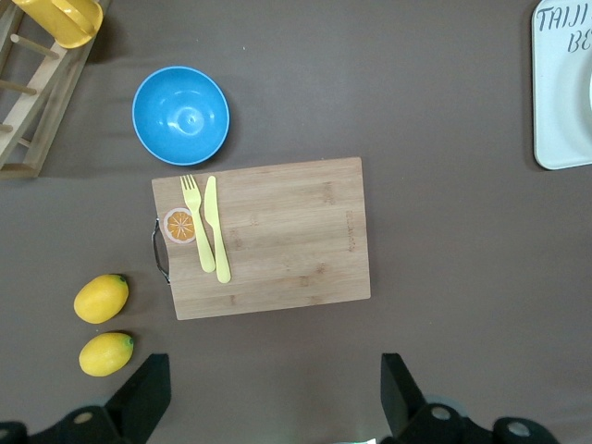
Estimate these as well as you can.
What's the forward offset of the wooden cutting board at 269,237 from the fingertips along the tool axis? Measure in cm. Approximately 41.4 centimetres.
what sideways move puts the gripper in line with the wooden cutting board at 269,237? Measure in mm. It comes to 38 millimetres to the left.
